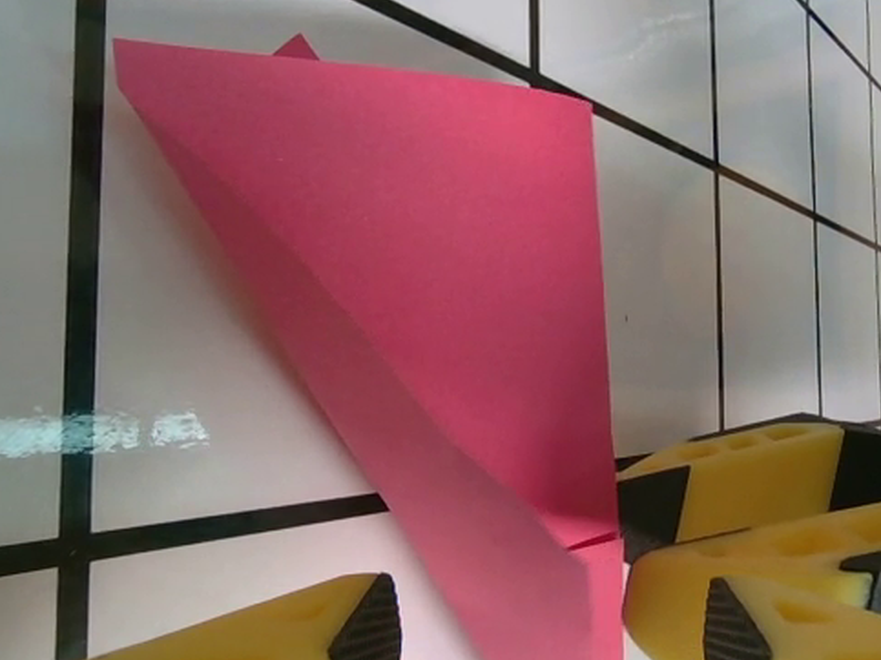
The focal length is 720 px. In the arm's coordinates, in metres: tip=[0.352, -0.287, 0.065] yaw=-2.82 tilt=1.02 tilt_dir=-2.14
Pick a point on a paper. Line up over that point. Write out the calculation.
Paper: pixel (405, 217)
Going straight down, the gripper lands at: (308, 557)
Error right in the picture ≈ 0.005 m
Error up in the picture ≈ 0.059 m
Picture right, in the arm's axes = (cos(yaw), sin(yaw)) = (cos(-2.82), sin(-2.82)) = (-0.949, -0.316)
Picture up, in the arm's axes = (-sin(yaw), cos(yaw)) = (0.316, -0.949)
Move = error right · picture right + error up · picture up = 0.005 · (-0.949, -0.316) + 0.059 · (0.316, -0.949) = (0.014, -0.058) m
New position = tip + move = (0.352, -0.287) + (0.014, -0.058) = (0.366, -0.345) m
Distance to move = √(0.014² + (-0.058)²) = 0.060 m
Lined up before the move (within 0.02 m)? 0.060 ≥ 0.02, so no
